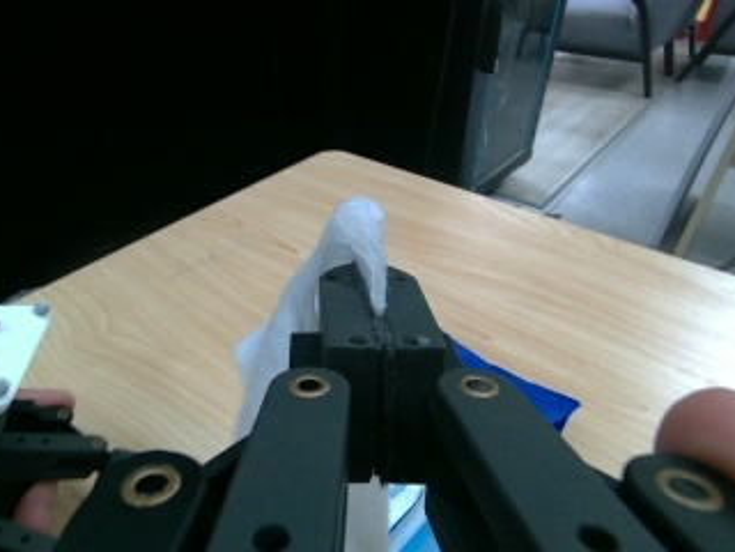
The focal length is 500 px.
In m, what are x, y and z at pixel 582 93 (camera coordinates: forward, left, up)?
(2.819, -1.159, 0.994)

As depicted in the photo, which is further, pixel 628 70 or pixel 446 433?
pixel 628 70

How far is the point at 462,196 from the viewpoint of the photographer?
519 millimetres

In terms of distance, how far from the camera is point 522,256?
434 mm

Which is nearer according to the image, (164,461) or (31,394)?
(164,461)

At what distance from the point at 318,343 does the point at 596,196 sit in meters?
1.980

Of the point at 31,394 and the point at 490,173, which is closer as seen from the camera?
the point at 31,394

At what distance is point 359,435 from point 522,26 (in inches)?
68.46

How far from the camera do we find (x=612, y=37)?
106.65 inches

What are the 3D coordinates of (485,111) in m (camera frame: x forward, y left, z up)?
(1.524, -0.348, 0.490)

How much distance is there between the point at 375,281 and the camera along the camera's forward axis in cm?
10.1

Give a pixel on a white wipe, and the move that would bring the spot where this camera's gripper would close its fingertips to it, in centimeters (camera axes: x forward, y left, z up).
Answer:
(331, 265), offset (1.2, 0.8, 0.9)

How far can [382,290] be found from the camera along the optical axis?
0.100 metres

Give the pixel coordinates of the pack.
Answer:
(545,405)

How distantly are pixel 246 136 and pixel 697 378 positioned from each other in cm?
109.2

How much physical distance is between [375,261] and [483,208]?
411 millimetres

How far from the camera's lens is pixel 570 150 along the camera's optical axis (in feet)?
7.188

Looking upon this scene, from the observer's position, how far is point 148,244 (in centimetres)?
43.2

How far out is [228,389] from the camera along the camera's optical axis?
0.306 metres
